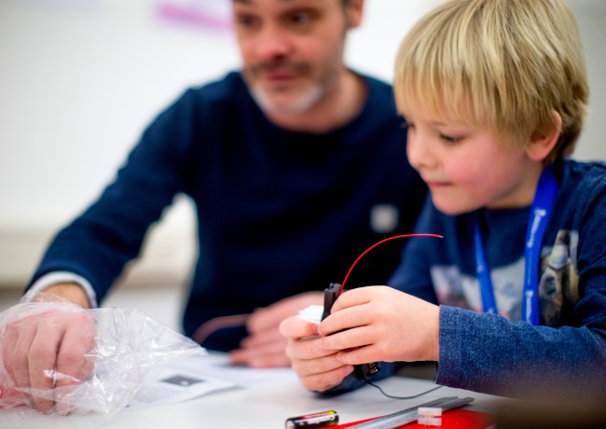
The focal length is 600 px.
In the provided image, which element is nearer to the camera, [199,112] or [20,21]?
[199,112]

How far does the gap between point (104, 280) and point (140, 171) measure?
30cm

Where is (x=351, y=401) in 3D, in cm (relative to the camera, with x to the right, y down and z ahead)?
(6, 24, 77)

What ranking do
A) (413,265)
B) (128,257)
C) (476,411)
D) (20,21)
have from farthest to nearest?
(20,21), (128,257), (413,265), (476,411)

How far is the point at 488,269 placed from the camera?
87 cm

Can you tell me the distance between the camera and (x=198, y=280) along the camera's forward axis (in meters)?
1.41

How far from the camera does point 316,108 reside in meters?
1.36

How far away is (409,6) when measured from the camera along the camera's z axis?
7.14 ft

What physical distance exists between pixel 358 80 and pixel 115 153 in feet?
3.18

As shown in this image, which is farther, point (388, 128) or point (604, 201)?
point (388, 128)

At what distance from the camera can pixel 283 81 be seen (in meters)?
1.26

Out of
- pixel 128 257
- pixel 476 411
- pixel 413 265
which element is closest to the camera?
pixel 476 411

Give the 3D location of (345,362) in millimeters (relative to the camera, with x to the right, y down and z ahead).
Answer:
(49, 172, 701)

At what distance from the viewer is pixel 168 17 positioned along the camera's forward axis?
2064 mm

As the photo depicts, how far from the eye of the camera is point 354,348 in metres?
0.69

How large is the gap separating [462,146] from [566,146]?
0.56ft

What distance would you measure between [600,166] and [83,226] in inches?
34.3

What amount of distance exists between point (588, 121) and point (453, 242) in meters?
0.26

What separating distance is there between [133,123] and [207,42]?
1.33ft

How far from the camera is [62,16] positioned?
1.90m

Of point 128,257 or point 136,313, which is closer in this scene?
point 136,313

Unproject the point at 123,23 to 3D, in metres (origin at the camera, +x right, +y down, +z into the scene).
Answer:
(-0.59, -0.63, 1.99)

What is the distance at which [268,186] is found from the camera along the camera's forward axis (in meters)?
1.31
